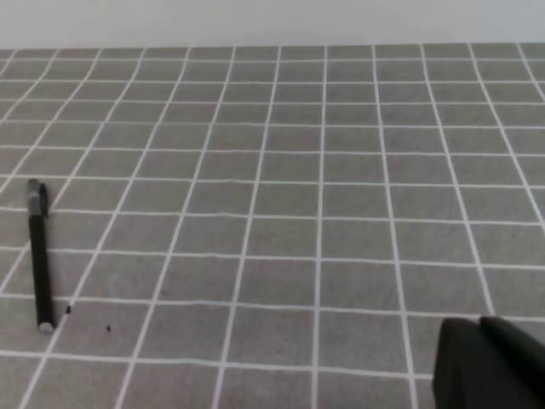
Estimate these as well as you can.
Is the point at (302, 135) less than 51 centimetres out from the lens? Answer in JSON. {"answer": true}
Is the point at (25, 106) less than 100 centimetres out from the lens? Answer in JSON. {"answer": true}
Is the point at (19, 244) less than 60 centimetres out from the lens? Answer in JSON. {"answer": true}
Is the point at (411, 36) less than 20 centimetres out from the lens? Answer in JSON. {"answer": false}
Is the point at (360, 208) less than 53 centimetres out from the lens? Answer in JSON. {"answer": true}
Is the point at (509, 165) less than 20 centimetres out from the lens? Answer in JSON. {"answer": false}
